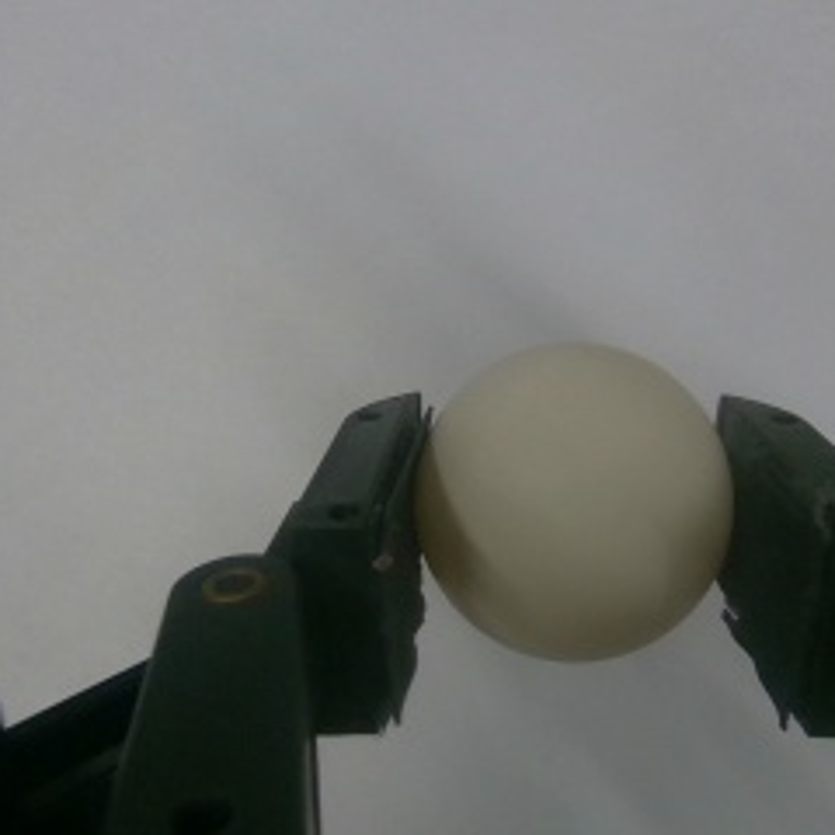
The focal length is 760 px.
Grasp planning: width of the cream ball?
3.7 cm
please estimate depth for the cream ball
8.3 cm
